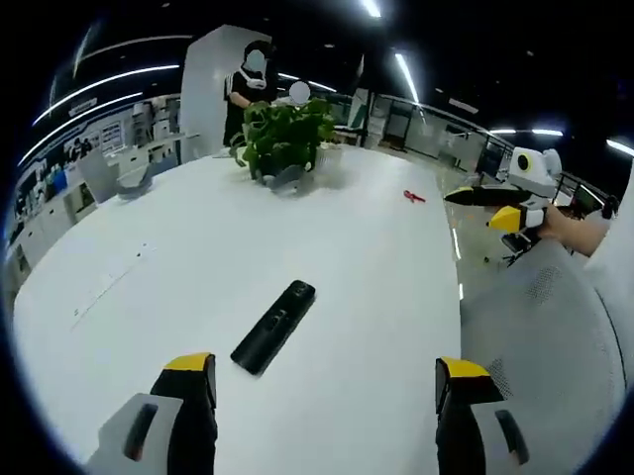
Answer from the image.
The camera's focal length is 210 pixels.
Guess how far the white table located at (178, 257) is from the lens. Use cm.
Around 32.3 cm

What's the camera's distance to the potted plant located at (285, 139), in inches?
Around 22.0 in

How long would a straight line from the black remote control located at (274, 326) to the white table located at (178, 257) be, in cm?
Around 24.4 cm

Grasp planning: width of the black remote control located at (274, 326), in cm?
Around 4.2 cm

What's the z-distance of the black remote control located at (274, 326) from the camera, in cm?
Around 24.4 cm

